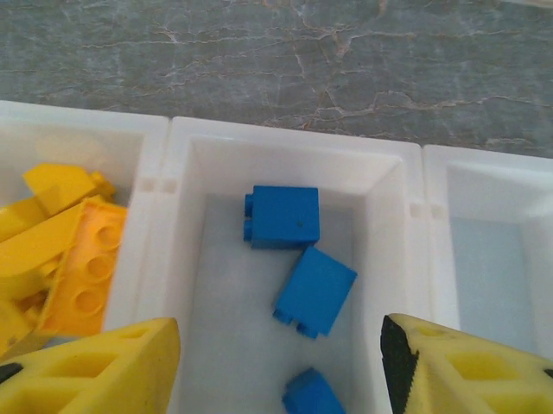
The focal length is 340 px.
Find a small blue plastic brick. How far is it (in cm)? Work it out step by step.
Location: (314, 295)
Edges: (296, 328), (333, 259)
Size in pixels = sqrt((333 - 296)**2 + (328 - 259)**2) = 78 px
Actual size ~ 4.4 cm
Depth = focal length * actual size / size in pixels = 340 * 4.4 / 78 = 19.2 cm
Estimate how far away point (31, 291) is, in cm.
16.9
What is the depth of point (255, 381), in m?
0.196
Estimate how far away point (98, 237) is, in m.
0.166
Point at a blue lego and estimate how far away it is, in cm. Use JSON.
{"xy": [309, 396], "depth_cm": 16.5}
